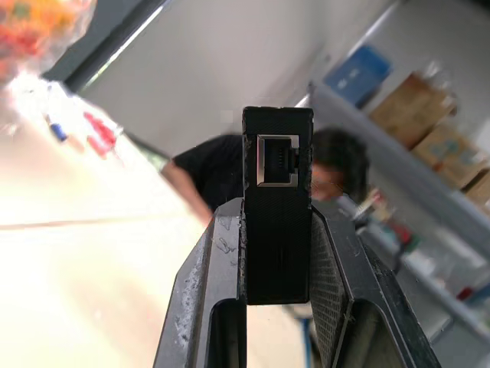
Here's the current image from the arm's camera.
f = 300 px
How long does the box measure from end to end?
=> 0.06 m
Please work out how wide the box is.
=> 0.02 m
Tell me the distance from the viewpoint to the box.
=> 0.09 m
